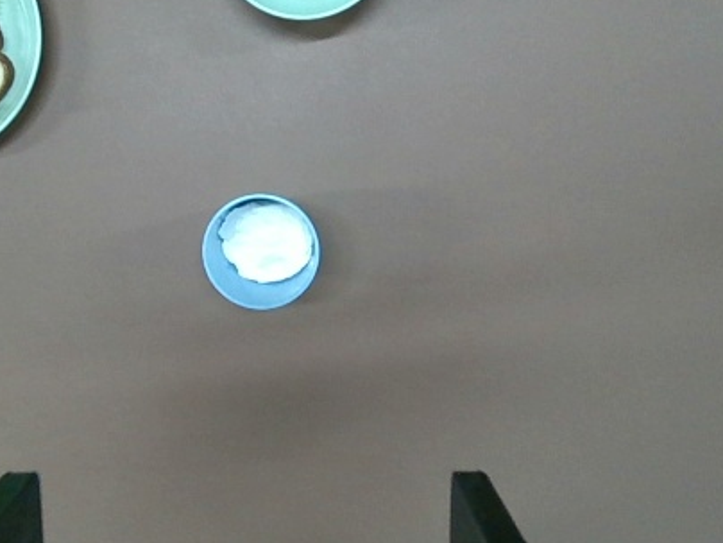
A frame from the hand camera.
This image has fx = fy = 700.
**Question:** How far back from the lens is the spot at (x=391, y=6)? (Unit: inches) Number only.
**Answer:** 21.3

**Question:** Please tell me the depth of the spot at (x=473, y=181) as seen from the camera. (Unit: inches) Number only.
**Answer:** 22.4

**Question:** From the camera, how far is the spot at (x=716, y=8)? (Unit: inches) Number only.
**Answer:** 22.0

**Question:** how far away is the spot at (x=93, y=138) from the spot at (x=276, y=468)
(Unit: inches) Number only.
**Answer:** 12.5

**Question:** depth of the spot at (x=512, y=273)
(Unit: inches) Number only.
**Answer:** 23.1

